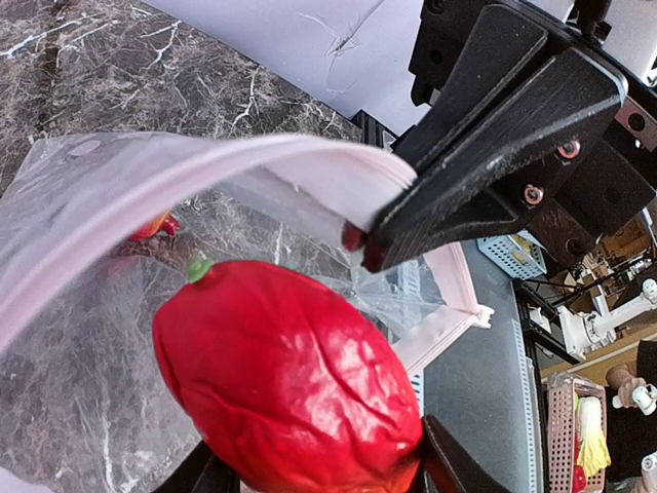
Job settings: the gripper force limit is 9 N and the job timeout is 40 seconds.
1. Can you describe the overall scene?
A robot gripper holds a shiny, wrinkled red object with a green tip, while another black gripper grasps the edge of a clear bag. The bag lies over a dark marbled surface with pale veins. Baskets and other equipment are visible off to the side.
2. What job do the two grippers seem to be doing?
Bagging or unbagging toy produce
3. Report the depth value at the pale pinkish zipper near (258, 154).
About 1.9 inches.
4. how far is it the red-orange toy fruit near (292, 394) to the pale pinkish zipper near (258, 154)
About 1.7 inches.
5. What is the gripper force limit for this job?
9 N
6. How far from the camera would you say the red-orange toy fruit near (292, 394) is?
About 2.5 inches.
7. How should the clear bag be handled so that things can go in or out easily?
Grip it by its edge and keep the opening held wide.
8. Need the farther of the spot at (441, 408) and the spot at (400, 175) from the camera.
The spot at (441, 408).
